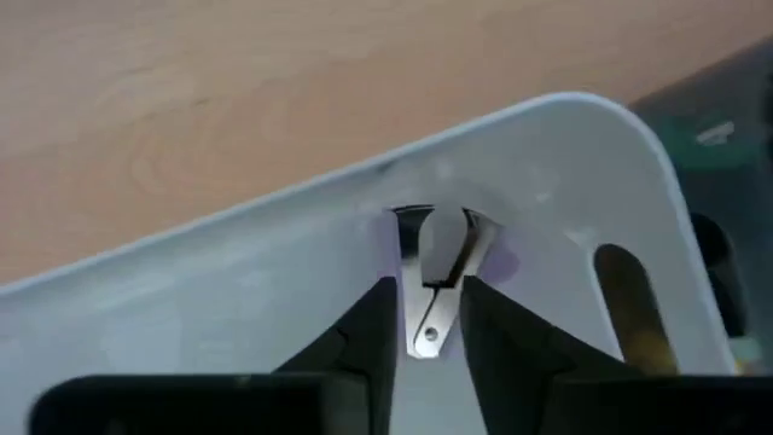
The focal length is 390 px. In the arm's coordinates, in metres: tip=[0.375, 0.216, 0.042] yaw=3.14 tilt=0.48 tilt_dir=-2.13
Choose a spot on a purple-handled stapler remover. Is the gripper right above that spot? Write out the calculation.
Purple-handled stapler remover: at (437, 272)
Going straight down, the gripper lands at: (388, 277)
Gap right in the image ≈ 0.017 m
Gap up in the image ≈ 0.001 m
Image right, in the arm's axes = (cos(yaw), sin(yaw)) = (cos(3.14), sin(3.14)) = (-1.000, 0.002)
Image up, in the arm's axes = (-sin(yaw), cos(yaw)) = (-0.002, -1.000)
Move = gap right × image right + gap up × image up = 0.017 × (-1.000, 0.002) + 0.001 × (-0.002, -1.000) = (-0.017, -0.001) m
Target = tip + move = (0.375, 0.216) + (-0.017, -0.001) = (0.358, 0.215) m
Length of the move = √((-0.017)² + (-0.001)²) = 0.017 m
Lined up (within 0.02 m)? 0.017 < 0.02, so yes
